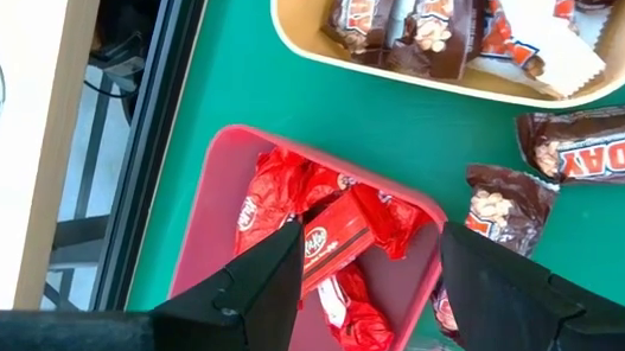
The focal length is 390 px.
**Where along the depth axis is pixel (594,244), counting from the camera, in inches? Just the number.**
7.1

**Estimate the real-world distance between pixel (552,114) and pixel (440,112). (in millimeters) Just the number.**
56

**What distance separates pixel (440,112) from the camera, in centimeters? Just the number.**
21.1

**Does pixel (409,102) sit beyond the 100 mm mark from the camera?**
yes

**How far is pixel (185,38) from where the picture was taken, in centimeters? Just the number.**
28.6

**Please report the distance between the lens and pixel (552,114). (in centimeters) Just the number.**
17.3

